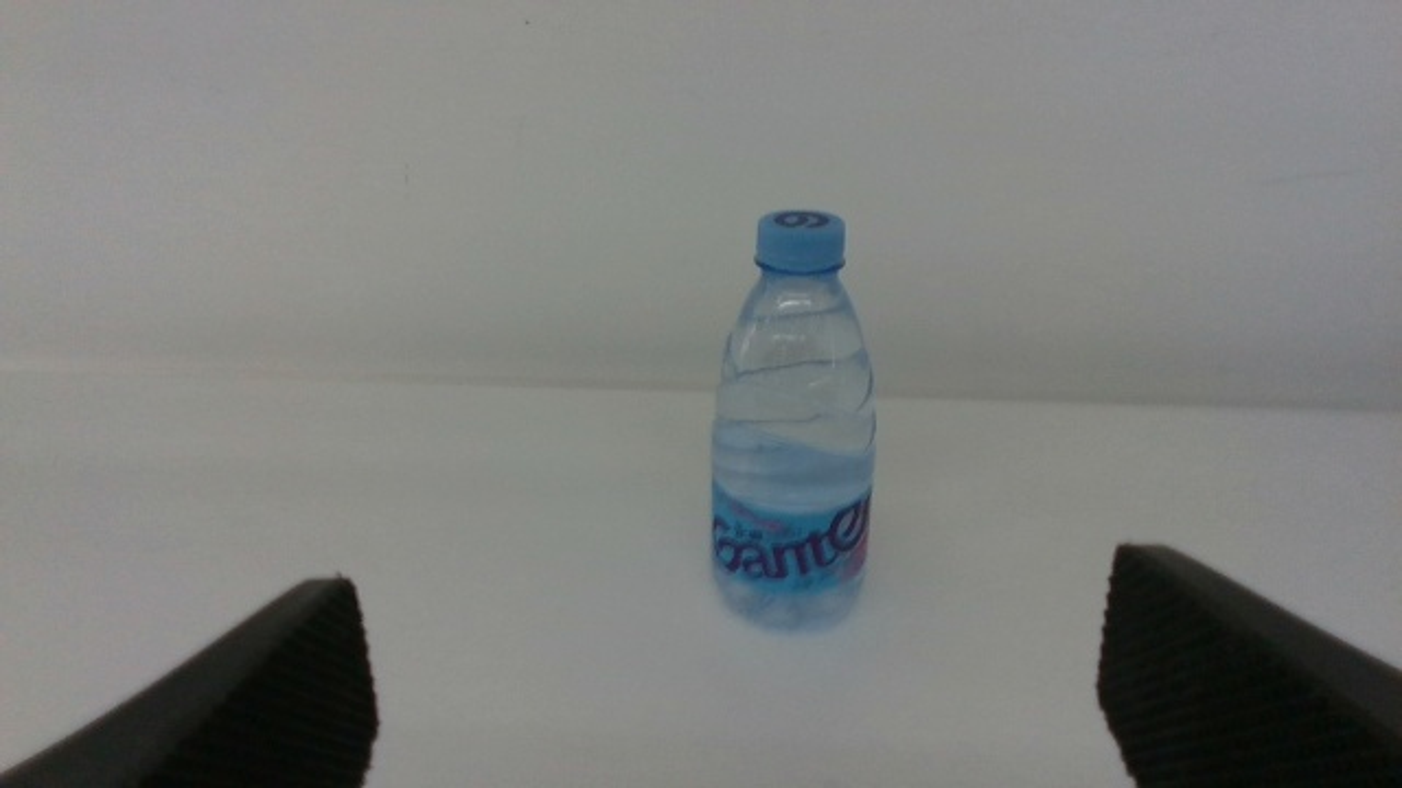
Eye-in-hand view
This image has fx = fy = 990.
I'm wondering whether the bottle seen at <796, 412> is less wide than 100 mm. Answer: yep
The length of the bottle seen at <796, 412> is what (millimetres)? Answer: 162 mm
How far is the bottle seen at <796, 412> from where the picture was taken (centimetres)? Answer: 34.9 cm
